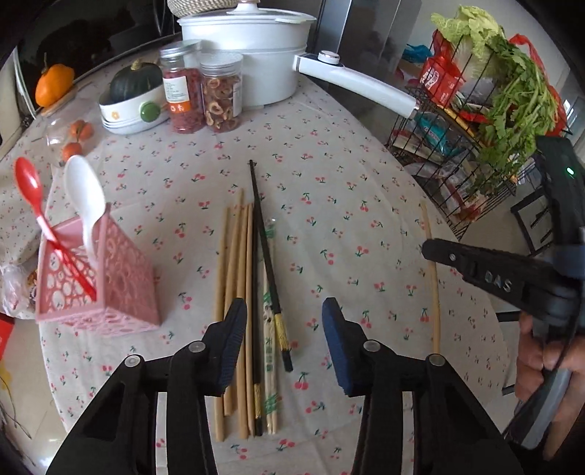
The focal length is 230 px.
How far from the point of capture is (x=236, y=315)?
3.84 inches

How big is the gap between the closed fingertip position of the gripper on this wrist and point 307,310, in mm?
83

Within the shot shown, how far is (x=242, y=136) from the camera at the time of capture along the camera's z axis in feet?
1.002

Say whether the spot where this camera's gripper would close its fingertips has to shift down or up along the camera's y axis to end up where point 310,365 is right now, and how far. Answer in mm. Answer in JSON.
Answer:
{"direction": "down", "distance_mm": 73}

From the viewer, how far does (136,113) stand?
0.796 feet

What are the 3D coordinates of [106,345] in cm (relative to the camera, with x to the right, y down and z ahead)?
(-18.3, 10.1, 15.8)

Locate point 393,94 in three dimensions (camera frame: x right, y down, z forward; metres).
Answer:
(0.166, -0.234, 0.258)

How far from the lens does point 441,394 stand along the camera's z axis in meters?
0.047

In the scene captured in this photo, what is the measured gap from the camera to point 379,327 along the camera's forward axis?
20.4cm

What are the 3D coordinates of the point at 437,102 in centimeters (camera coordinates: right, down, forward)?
(29.3, -28.1, 29.3)

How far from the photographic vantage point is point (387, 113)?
104.7cm

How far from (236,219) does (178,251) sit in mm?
71

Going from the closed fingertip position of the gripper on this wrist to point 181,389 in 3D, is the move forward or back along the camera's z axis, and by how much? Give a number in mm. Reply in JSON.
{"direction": "back", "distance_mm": 77}

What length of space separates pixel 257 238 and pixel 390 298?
0.158 meters

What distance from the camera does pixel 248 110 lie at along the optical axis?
0.340 m

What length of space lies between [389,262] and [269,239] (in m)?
0.140

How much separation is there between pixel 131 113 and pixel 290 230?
30.7cm

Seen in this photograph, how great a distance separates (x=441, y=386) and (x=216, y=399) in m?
0.173

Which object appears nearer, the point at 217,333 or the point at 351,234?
the point at 217,333

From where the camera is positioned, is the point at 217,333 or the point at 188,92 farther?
the point at 188,92

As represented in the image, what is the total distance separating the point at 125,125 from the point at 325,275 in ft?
1.221

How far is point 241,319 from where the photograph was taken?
0.100 m

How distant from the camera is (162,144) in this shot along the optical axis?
11.07 inches

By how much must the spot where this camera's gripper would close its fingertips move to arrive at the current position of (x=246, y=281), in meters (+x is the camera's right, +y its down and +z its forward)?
(-0.037, -0.002, 0.075)

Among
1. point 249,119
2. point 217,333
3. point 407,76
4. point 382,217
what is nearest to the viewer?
point 217,333

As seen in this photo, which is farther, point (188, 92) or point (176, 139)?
point (176, 139)

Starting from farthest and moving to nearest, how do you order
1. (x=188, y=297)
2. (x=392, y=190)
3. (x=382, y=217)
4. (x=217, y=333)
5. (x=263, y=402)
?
(x=392, y=190) > (x=382, y=217) > (x=188, y=297) > (x=263, y=402) > (x=217, y=333)
